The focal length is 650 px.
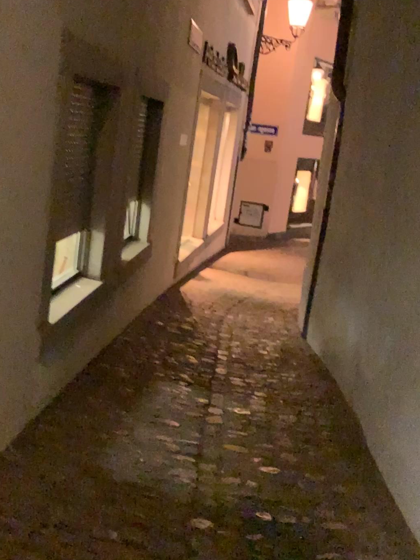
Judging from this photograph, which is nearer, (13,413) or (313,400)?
(13,413)

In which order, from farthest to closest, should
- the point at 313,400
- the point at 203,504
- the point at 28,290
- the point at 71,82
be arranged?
the point at 313,400 > the point at 71,82 > the point at 28,290 > the point at 203,504

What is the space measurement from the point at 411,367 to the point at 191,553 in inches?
48.7

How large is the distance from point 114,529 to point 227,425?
3.82ft

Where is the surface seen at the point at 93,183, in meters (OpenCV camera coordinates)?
(-0.68, -0.56, 3.70)

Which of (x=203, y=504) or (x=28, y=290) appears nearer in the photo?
(x=203, y=504)

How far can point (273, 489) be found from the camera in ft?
9.18

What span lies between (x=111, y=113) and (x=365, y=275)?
1807mm

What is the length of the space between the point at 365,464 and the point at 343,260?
1808 mm

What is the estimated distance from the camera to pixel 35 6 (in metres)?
2.29

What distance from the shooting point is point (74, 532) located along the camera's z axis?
2.27 m

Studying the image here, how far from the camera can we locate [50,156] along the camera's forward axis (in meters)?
2.75

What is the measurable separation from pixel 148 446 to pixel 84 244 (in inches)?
50.0

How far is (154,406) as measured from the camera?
351 cm

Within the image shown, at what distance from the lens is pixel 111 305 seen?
4.45 m

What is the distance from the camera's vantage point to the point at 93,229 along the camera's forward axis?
12.5ft

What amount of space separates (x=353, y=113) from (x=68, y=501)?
10.5ft

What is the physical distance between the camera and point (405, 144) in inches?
133

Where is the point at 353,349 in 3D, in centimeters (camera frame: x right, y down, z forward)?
(86, 41, 400)

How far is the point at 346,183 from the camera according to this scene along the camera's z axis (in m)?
4.67

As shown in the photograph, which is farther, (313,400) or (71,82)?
(313,400)

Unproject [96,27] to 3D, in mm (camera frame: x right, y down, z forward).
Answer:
(-555, -1233, 3066)

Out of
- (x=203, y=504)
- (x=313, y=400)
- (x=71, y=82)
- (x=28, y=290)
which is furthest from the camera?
(x=313, y=400)
